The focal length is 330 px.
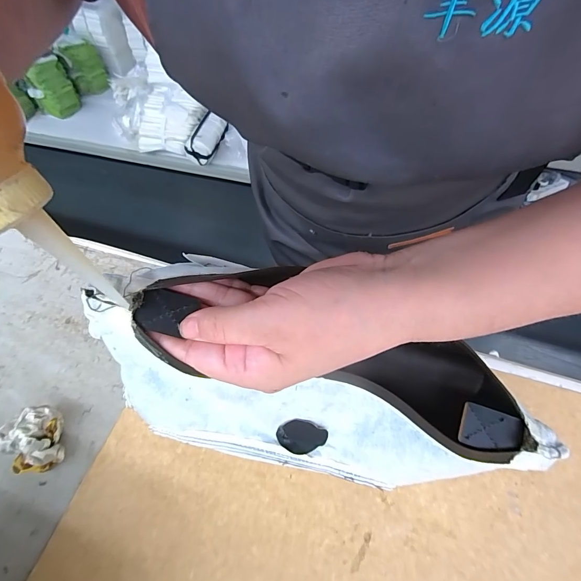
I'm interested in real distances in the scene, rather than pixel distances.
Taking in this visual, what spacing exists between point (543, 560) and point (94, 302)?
39.4 centimetres

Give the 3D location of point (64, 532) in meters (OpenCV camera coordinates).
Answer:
(-0.197, 0.210, 0.283)

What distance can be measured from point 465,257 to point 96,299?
0.641ft

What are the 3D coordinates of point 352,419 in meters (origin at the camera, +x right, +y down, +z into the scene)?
(0.044, 0.094, 0.247)

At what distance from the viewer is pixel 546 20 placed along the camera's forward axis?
124mm

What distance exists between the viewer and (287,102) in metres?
0.186

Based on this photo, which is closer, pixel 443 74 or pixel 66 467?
pixel 443 74

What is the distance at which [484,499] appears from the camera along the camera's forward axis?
1.005 ft

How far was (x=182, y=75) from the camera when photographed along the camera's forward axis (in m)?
0.219

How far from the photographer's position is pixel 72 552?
0.276 meters

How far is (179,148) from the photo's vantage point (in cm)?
140.0

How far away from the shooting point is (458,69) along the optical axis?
0.143 m

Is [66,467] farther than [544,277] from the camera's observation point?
Yes

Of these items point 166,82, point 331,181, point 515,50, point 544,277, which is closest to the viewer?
point 515,50

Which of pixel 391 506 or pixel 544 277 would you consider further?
pixel 391 506

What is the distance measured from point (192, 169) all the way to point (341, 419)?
1428mm

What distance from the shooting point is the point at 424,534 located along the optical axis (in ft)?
0.955

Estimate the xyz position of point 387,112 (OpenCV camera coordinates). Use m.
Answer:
(0.049, -0.091, 0.169)

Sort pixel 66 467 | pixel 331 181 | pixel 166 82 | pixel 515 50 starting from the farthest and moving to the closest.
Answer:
pixel 166 82 > pixel 66 467 > pixel 331 181 > pixel 515 50

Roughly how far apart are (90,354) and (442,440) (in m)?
0.361

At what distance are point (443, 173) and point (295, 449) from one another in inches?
8.72

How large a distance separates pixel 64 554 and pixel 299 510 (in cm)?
20.1

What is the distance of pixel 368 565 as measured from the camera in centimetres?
27.9
